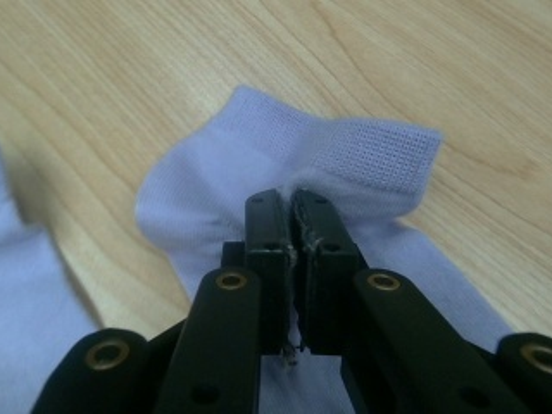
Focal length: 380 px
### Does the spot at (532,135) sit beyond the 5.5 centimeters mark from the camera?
yes

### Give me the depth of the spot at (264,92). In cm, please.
It's roughly 13.1 centimeters from the lens.

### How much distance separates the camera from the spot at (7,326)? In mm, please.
98 millimeters, roughly.

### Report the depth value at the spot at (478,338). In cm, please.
It's roughly 9.4 centimeters from the lens.

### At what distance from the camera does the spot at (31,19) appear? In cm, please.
Looks like 13.4 centimeters.

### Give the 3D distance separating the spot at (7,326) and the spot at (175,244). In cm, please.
About 5.3 centimeters, straight-line.

